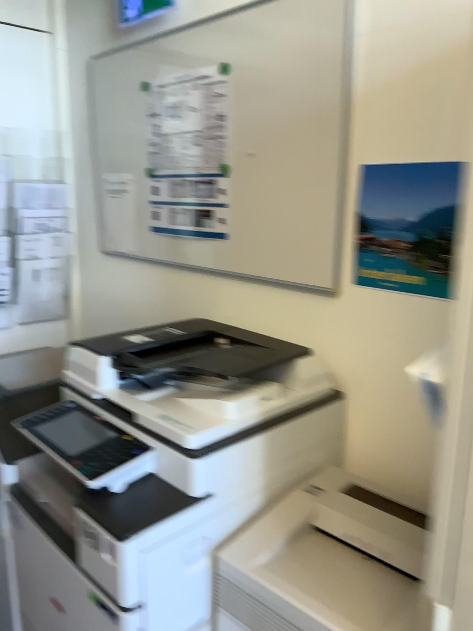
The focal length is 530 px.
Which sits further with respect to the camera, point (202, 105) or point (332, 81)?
point (202, 105)

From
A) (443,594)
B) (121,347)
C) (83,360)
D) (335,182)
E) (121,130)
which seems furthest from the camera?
(121,130)

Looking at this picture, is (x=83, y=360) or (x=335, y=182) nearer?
(x=335, y=182)

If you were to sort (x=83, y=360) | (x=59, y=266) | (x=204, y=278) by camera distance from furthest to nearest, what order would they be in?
(x=59, y=266) > (x=204, y=278) > (x=83, y=360)

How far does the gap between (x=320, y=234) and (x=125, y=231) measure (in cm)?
94

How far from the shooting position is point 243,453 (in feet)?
3.94

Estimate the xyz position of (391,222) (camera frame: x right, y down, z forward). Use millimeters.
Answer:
(362, -201, 1224)

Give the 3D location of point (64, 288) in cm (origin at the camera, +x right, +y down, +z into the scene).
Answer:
(-76, -9, 234)

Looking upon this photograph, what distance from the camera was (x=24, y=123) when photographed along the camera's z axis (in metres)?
2.19

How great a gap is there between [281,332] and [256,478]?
1.61ft

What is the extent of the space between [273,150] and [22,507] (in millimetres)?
1121

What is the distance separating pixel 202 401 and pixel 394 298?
1.73ft

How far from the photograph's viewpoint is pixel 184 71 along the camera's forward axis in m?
1.73

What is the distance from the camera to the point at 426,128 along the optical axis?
1057 mm

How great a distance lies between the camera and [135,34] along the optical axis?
169cm

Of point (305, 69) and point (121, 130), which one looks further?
point (121, 130)

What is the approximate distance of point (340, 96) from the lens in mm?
1276

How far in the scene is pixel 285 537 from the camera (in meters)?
1.12

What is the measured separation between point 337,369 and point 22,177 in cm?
160

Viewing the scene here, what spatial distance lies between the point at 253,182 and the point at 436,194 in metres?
0.60

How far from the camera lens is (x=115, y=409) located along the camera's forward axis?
1.17 meters

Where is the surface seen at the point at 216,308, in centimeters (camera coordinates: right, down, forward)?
(-6, 0, 177)

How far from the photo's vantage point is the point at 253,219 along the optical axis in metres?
1.55
